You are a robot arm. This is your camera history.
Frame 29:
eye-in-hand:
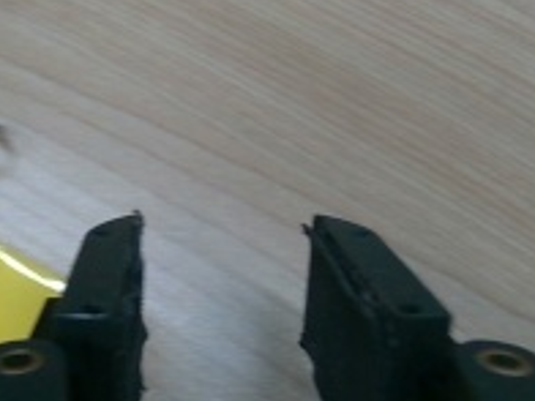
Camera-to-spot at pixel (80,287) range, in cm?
7.5
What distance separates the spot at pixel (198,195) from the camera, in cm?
13.8
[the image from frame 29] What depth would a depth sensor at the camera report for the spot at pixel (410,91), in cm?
16.0
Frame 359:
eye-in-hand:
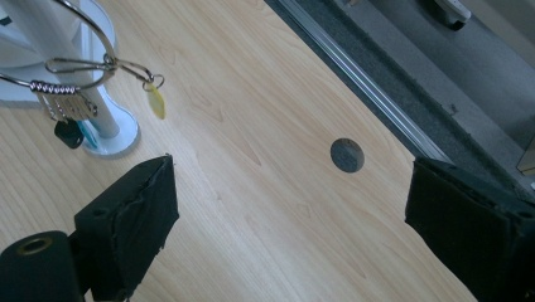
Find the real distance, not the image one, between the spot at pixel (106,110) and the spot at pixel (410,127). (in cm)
120.6
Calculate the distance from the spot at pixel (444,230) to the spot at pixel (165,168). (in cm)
8.5
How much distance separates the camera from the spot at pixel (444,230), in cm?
7.7
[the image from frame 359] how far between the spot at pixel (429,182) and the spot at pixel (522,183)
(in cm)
161.6
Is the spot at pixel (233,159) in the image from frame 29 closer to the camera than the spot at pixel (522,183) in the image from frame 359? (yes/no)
Yes.
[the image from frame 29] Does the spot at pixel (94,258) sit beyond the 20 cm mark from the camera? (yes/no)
No.
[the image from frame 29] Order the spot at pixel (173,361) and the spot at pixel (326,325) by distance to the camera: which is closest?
spot at pixel (326,325)
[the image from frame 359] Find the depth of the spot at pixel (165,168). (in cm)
8.7
